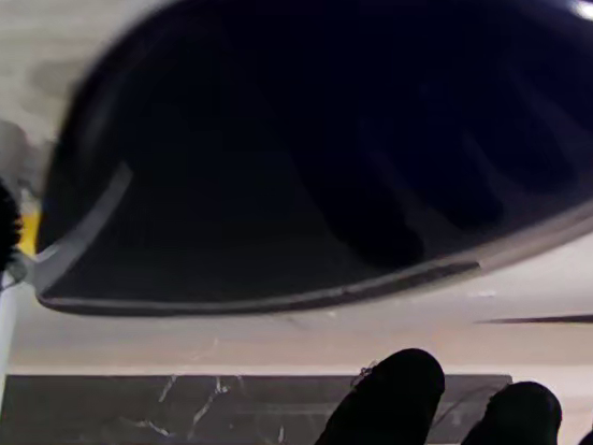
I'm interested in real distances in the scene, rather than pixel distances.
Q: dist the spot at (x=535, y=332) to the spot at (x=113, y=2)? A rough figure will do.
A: Estimated: 17 inches.
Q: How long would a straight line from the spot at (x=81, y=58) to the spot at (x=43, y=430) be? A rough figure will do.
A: 18 inches or so.
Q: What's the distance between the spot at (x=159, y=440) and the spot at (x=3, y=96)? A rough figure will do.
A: It's about 16 inches.
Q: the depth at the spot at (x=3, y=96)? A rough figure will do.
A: That's 5 inches.
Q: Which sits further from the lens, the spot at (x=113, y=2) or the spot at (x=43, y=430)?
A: The spot at (x=43, y=430) is further.
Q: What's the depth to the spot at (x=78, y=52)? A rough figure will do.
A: The spot at (x=78, y=52) sits about 4 inches away.
